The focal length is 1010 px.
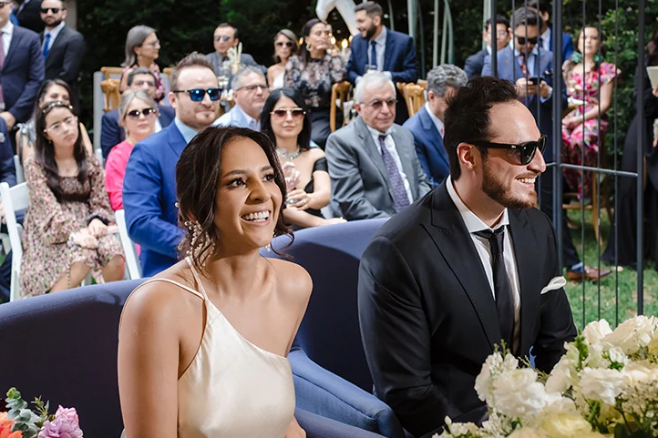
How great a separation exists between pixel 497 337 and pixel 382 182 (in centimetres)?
255

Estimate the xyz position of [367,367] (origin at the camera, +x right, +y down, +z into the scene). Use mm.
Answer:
(117, 447, 3040)

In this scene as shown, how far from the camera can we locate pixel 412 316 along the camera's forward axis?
2.46 meters

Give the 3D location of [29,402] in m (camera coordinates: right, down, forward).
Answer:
(-0.61, 0.38, 2.10)

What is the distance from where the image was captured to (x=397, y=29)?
1369 cm

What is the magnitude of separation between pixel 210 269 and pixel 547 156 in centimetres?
518

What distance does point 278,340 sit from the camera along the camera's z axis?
2.13 m

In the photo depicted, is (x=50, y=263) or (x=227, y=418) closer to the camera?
(x=227, y=418)

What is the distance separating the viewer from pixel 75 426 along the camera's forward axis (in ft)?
5.79

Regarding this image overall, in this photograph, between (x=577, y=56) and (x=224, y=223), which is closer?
(x=224, y=223)

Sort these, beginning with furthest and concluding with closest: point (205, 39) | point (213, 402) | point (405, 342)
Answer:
point (205, 39) > point (405, 342) > point (213, 402)

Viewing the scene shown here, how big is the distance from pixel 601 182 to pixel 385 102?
3352 millimetres

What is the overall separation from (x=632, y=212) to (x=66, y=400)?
6.08 m

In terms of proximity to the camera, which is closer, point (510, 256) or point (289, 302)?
point (289, 302)

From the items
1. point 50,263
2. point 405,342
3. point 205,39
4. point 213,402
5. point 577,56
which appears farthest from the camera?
point 205,39

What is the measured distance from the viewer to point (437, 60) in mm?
12478

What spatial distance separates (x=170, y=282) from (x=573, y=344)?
899 millimetres

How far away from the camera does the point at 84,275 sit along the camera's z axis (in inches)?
200

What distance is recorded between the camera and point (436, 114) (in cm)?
570

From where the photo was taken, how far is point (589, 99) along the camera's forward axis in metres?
7.41

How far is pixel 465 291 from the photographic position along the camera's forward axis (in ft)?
8.20

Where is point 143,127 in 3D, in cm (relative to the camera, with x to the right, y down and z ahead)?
(-97, -48, 535)

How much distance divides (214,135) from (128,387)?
0.53 meters
